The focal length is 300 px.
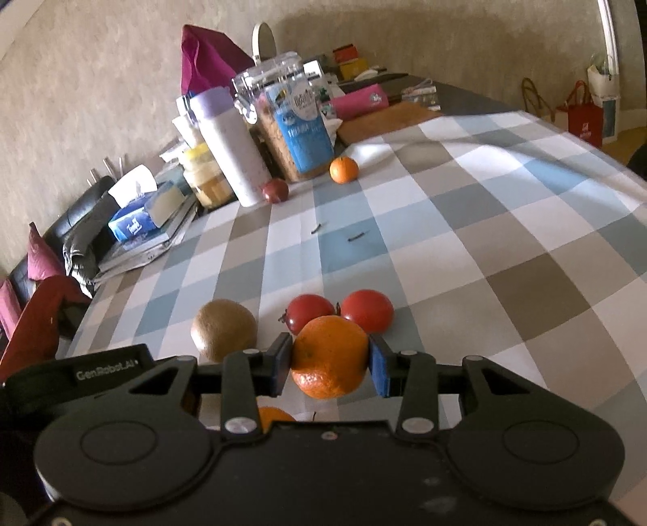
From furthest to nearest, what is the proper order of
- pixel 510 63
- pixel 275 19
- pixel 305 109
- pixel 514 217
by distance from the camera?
pixel 510 63, pixel 275 19, pixel 305 109, pixel 514 217

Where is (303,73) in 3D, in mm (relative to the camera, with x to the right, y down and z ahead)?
(-39, -273, 369)

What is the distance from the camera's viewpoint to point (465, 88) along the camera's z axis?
1.34 m

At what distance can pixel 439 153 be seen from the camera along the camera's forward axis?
0.37 meters

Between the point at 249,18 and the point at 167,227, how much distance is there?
1.26 meters

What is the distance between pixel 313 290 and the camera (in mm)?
270

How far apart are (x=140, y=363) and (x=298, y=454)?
11.4cm

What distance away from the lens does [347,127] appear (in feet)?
1.74

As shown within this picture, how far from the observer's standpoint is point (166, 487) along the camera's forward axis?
3.5 cm

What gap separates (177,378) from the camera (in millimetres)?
71

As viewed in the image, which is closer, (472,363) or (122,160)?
(472,363)

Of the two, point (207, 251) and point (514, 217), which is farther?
point (207, 251)

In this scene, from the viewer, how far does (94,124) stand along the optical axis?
48.74 inches

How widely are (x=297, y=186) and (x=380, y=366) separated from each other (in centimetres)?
38.6

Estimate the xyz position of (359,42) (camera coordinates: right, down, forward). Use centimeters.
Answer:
(14.2, -109.4, 118.9)

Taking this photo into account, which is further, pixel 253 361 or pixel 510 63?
pixel 510 63

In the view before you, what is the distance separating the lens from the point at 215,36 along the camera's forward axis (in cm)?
83.3

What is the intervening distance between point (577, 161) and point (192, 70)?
90.5 centimetres

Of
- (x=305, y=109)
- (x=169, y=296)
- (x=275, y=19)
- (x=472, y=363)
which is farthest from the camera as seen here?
(x=275, y=19)

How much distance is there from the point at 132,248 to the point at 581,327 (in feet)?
2.20

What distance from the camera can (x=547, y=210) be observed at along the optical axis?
0.765 feet

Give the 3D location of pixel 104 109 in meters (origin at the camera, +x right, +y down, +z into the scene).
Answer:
(-1.310, -0.899, 1.204)

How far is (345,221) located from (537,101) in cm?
186.2
